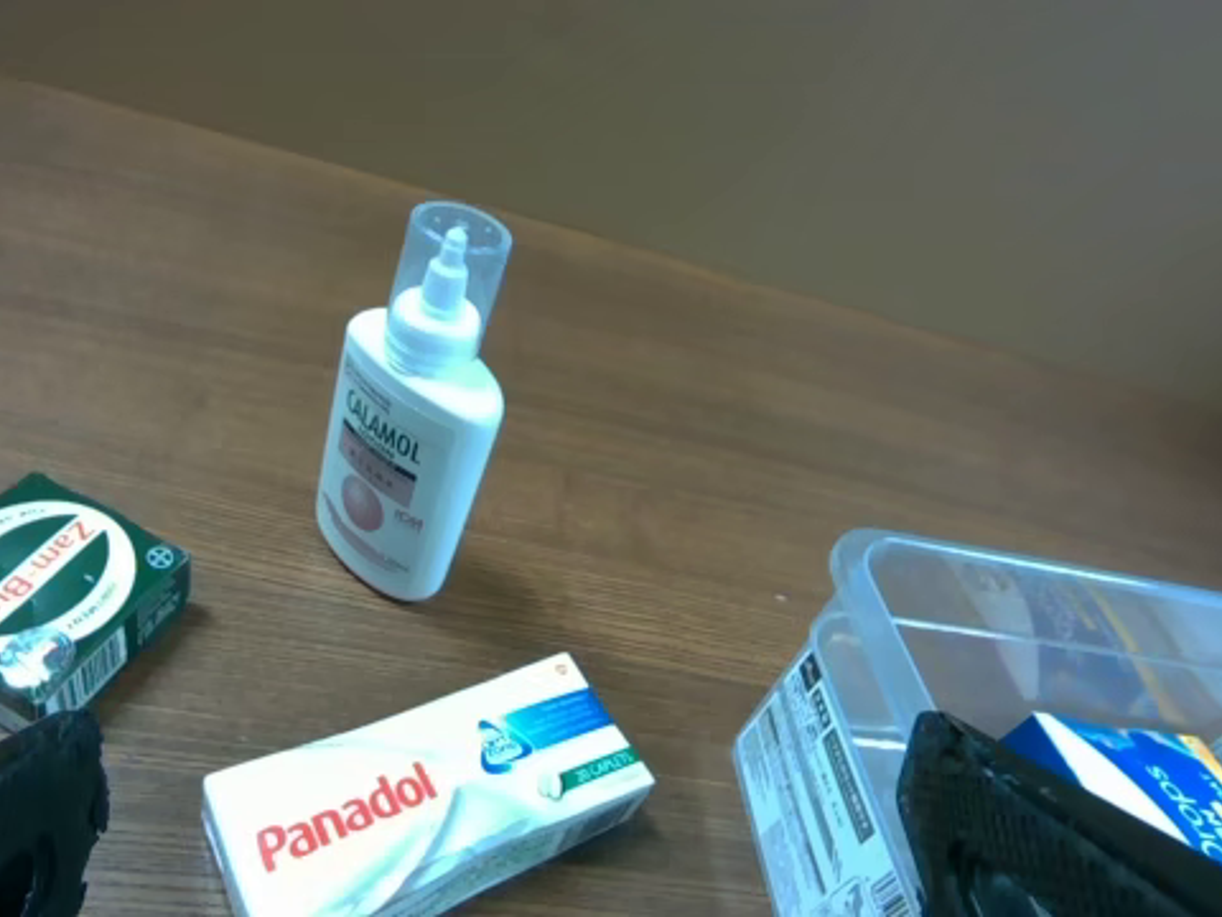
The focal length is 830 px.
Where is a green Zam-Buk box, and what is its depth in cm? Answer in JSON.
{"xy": [26, 592], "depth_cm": 23.6}
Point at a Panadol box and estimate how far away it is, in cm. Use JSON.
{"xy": [426, 796], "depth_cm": 21.9}
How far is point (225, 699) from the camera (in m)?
0.257
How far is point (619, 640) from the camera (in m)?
0.322
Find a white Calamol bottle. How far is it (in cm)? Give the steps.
Position in the image: (406, 419)
Endpoints: (337, 385), (503, 415)
Size in pixels = sqrt((503 - 337)^2 + (415 - 385)^2) = 169 px
True size ≈ 5.6 cm
Depth = focal length * true size / size in pixels = 830 * 5.6 / 169 = 27.5 cm
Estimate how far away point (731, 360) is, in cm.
52.9
